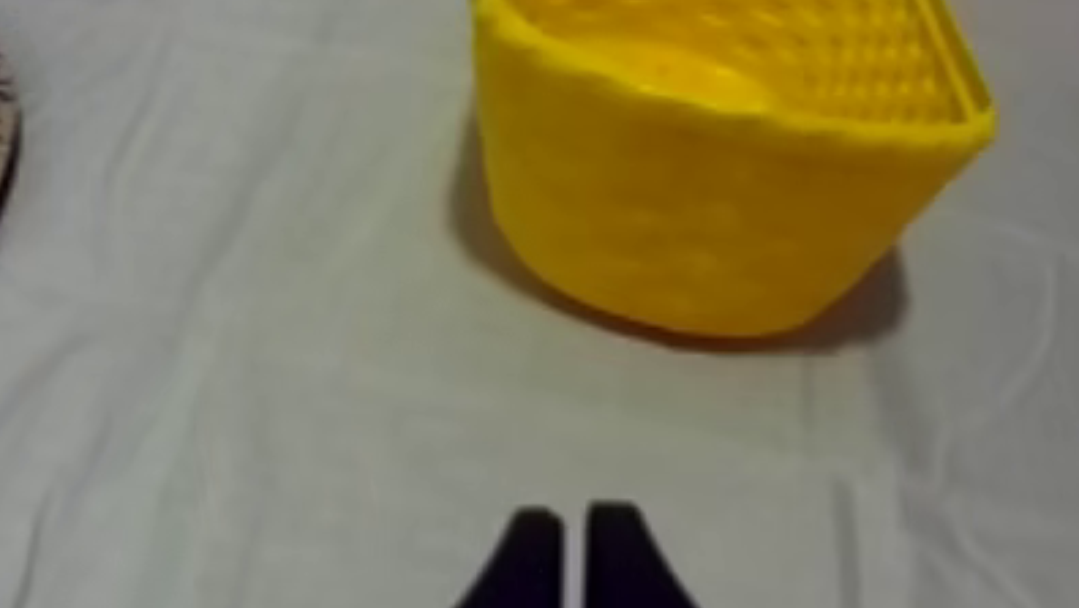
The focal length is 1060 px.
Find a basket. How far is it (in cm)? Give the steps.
Position in the image: (709, 178)
Opposite edges: (475, 29), (959, 171)
Size in the image = sqrt((959 - 475)^2 + (171 - 29)^2) = 504 px
Real size: about 15.8 cm
Distance from the camera = focal length * real size / size in the image = 1060 * 15.8 / 504 = 33.2 cm
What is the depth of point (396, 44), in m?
0.465
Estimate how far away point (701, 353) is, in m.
0.376
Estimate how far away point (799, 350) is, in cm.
39.0
